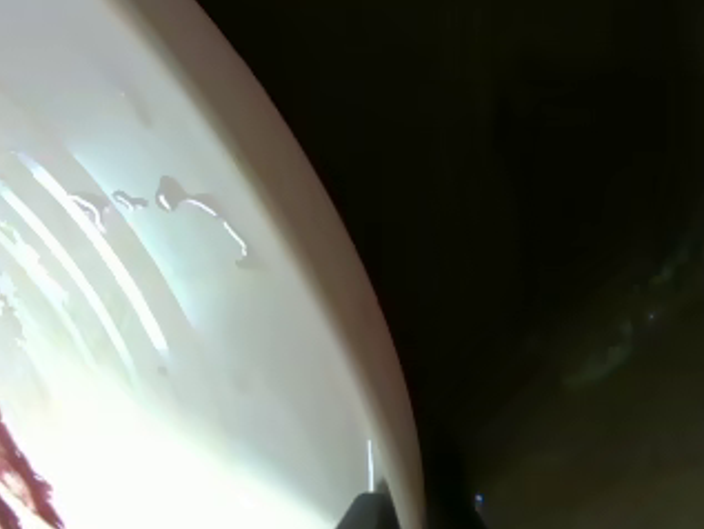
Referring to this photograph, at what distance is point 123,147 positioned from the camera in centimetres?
8.8

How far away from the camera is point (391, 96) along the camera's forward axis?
0.237ft

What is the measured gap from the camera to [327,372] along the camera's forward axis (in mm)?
90

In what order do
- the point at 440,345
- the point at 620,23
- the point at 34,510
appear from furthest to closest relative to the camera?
the point at 34,510, the point at 440,345, the point at 620,23

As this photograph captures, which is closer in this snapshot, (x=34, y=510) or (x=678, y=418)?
(x=678, y=418)

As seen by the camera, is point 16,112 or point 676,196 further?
point 16,112

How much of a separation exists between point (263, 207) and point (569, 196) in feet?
0.112

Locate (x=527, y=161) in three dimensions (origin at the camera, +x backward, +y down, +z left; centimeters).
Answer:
(-6.9, -1.0, -1.7)

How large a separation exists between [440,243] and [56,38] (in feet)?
0.163

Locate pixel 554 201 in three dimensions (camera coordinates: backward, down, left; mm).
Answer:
(-69, -6, -20)

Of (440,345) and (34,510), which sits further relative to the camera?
(34,510)

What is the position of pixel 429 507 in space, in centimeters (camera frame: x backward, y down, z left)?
(-8.7, 3.0, -1.0)

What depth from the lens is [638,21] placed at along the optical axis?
0.061m

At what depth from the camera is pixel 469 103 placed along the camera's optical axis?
0.069 m

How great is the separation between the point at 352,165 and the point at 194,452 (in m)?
0.056

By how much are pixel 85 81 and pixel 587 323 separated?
63mm

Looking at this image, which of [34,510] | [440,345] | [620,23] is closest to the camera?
[620,23]

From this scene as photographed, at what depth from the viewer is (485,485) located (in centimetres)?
9.0

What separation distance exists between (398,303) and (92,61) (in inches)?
1.74

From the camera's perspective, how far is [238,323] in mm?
92

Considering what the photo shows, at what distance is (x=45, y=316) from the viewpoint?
0.108 m

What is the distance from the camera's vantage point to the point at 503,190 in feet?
0.233
